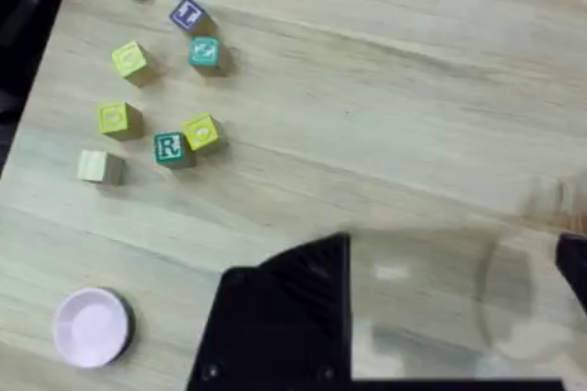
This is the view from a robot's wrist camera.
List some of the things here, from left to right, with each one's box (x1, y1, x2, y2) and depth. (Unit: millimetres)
pink round lid: [53, 288, 131, 368], 477 mm
plain wooden block: [77, 151, 123, 185], 469 mm
plain wooden block: [98, 102, 144, 141], 471 mm
yellow letter block: [112, 41, 155, 87], 478 mm
plain wooden block: [154, 132, 195, 170], 462 mm
yellow letter block: [184, 113, 222, 153], 462 mm
green letter block: [189, 36, 220, 68], 472 mm

